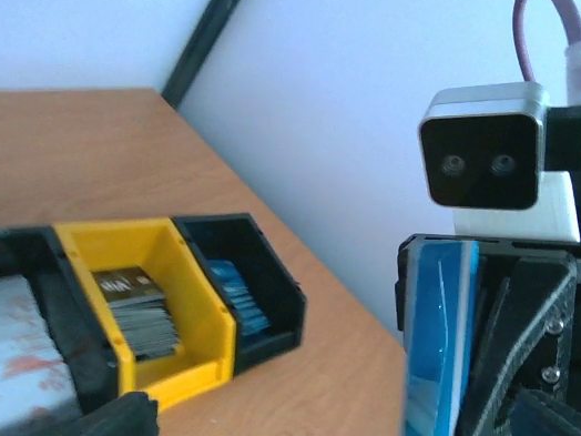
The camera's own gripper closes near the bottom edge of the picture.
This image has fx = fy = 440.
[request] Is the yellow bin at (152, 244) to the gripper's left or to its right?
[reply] Left.
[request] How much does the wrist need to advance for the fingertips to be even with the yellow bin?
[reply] 14.0 inches.
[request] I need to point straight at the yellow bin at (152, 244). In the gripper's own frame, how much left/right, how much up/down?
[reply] Left: 7.5 inches and down: 4.3 inches.
